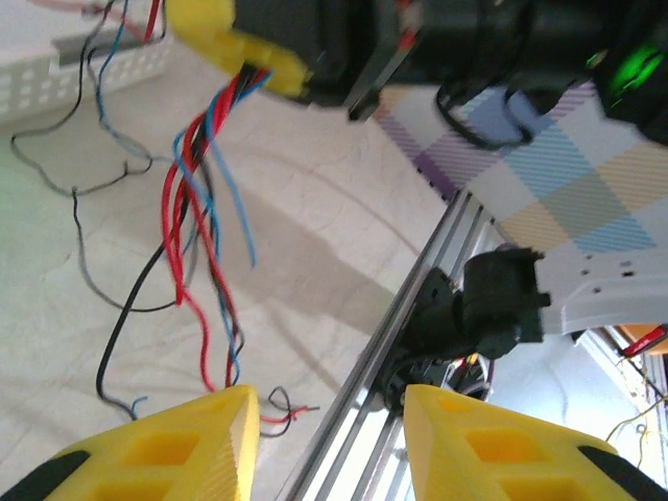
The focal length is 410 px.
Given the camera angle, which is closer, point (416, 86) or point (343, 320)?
point (416, 86)

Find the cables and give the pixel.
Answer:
(199, 199)

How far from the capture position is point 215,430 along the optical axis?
0.070 m

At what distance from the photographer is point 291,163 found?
0.471m

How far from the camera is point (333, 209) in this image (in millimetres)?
478

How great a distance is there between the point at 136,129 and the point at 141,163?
36 millimetres

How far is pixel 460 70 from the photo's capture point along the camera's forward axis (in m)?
0.186

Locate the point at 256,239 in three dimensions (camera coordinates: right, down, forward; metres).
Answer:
(-0.069, -0.012, 0.398)

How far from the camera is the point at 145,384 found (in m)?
0.290

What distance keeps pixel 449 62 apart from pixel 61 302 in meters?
0.285

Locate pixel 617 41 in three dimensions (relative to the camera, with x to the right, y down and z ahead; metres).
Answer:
(0.133, -0.097, 0.187)

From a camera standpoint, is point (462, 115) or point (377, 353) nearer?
point (377, 353)

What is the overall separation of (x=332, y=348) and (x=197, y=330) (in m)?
0.131

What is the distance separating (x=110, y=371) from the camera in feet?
0.919

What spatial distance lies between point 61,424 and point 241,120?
0.331 meters

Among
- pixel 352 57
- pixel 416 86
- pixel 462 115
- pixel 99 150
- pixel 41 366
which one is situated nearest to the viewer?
pixel 352 57

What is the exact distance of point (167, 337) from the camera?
31.1cm

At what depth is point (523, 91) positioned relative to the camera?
0.667 feet
